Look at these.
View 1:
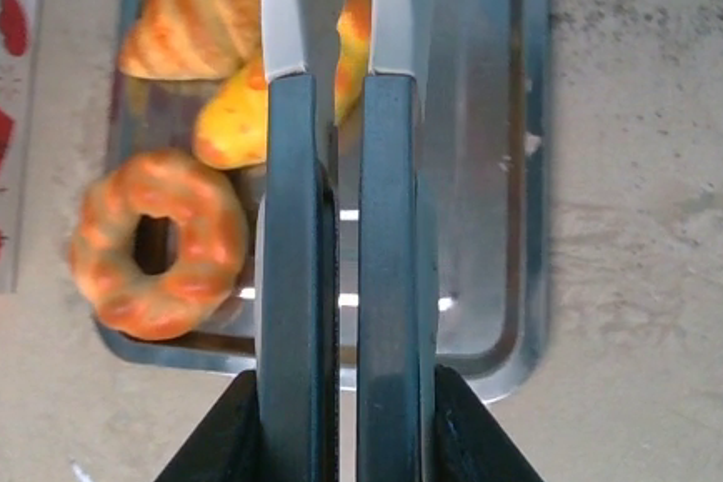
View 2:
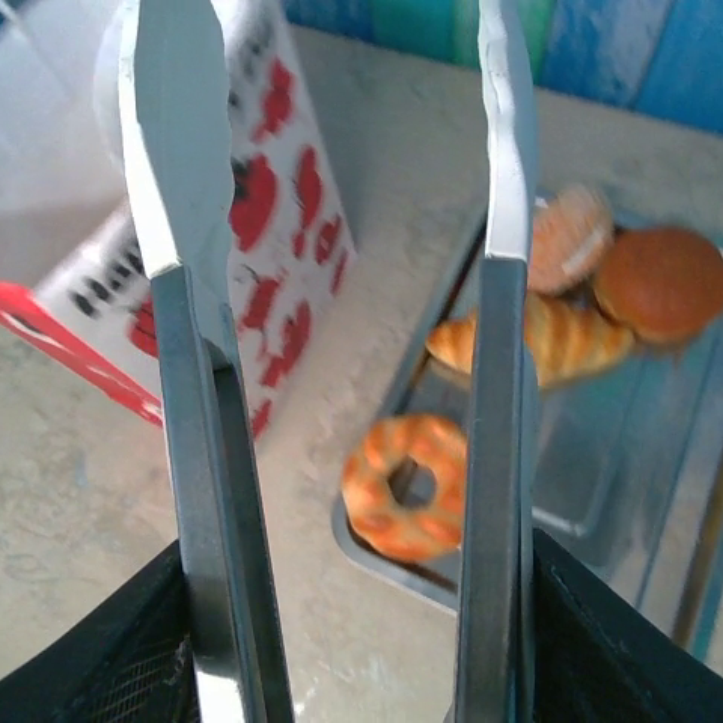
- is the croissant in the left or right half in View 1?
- left
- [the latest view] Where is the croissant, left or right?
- right
